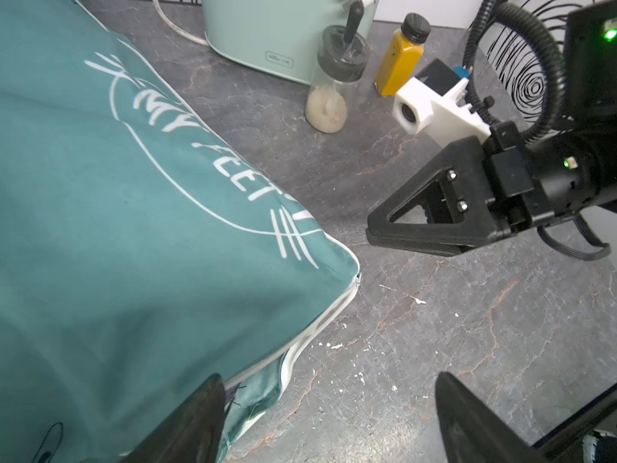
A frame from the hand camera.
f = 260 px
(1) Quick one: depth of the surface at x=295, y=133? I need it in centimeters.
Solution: 38.0
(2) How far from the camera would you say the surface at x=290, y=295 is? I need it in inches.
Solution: 6.8
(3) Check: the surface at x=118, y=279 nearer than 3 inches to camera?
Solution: No
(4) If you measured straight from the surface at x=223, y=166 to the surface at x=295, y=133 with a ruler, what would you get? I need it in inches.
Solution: 8.9
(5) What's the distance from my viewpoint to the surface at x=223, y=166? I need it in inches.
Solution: 7.0
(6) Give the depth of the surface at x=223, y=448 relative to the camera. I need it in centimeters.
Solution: 23.4
